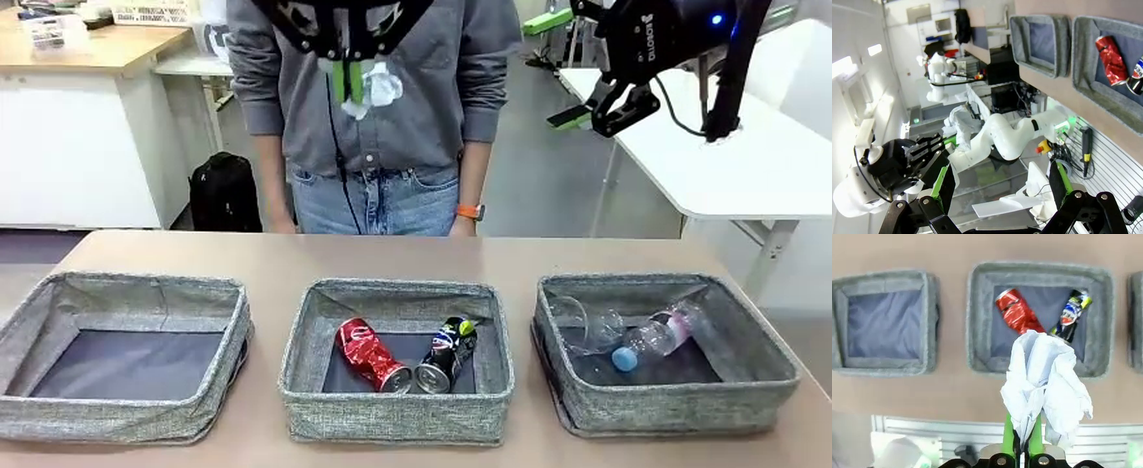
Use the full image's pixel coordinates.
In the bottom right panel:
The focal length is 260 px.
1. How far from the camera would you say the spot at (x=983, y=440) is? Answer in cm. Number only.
74.6
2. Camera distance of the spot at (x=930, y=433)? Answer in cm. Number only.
76.3
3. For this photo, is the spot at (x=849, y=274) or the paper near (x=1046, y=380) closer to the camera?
paper near (x=1046, y=380)
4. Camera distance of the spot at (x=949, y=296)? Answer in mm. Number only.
581
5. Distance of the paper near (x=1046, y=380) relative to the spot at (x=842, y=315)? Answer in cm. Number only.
63.1
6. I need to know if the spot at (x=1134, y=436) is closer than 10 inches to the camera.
no
